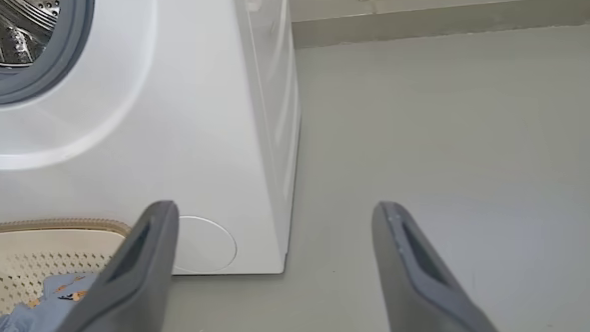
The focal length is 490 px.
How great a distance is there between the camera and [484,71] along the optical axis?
39.37 inches

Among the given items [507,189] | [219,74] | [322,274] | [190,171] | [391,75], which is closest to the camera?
[219,74]

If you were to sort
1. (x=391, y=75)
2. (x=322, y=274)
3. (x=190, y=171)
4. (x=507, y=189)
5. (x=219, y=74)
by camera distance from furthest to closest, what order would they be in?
(x=391, y=75) → (x=507, y=189) → (x=322, y=274) → (x=190, y=171) → (x=219, y=74)

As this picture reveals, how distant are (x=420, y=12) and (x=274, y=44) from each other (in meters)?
0.629

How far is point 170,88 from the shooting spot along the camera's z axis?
45.8 cm

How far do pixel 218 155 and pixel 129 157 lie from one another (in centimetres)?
9.6

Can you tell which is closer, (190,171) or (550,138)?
(190,171)

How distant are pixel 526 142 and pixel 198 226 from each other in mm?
543

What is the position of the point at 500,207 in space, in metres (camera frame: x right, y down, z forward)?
(0.280, 0.056, 0.698)

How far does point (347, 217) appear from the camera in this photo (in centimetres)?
71.2

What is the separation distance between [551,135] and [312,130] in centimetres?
38.4

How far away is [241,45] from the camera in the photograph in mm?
429

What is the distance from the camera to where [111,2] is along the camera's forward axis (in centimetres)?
42.6

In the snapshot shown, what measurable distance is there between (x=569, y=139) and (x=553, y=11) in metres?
0.447

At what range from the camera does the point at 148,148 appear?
0.503 metres

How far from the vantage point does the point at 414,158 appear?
0.804 m

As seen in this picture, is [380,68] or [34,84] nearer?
[34,84]

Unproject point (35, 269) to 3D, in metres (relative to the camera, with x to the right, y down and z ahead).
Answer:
(-0.323, 0.130, 0.606)

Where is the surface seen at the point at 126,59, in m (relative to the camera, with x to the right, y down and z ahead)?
(-0.160, -0.101, 0.459)

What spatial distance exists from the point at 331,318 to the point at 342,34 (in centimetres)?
75.5

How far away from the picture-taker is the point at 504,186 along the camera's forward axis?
731 mm

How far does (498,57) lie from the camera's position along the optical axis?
1043mm

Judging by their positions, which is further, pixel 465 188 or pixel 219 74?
pixel 465 188
